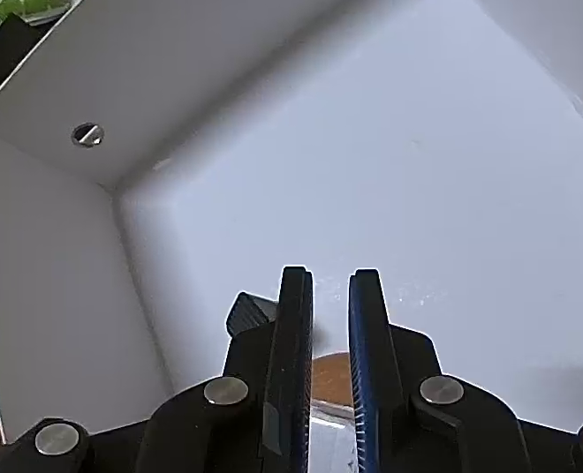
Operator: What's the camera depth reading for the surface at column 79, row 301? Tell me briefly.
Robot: About 27.2 cm from the camera.
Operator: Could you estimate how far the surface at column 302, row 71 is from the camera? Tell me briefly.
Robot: 29.9 cm or so.
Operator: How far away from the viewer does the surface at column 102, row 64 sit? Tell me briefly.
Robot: Looks like 27.3 cm.
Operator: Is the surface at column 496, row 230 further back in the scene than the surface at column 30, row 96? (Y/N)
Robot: N.
